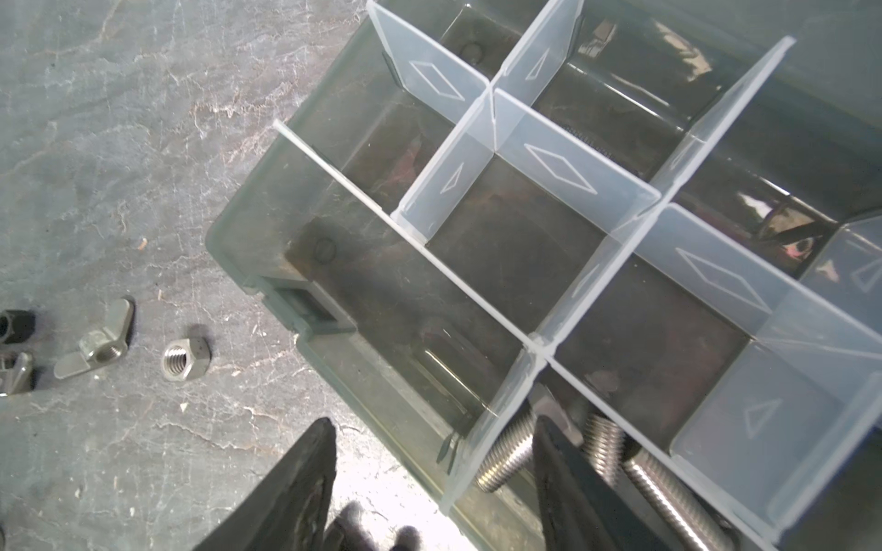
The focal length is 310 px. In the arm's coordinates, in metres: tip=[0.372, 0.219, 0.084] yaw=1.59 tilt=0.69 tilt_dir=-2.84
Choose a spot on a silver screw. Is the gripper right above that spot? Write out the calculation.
Silver screw: at (669, 496)
Where the gripper would land: (459, 393)
Offset right in the image: about 0.086 m
Offset up in the image: about -0.031 m
Image right, in the arm's axes = (cos(yaw), sin(yaw)) = (cos(1.59), sin(1.59)) = (-0.019, 1.000)
Image up, in the arm's axes = (-sin(yaw), cos(yaw)) = (-1.000, -0.019)
Move = offset right * image right + offset up * image up = 0.086 * (-0.019, 1.000) + (-0.031) * (-1.000, -0.019) = (0.029, 0.087) m
Target = tip + move = (0.372, 0.219) + (0.029, 0.087) = (0.401, 0.306) m
Length of the move = sqrt(0.029^2 + 0.087^2) = 0.092 m
Lined up (within 0.02 m)? 0.092 >= 0.02, so no
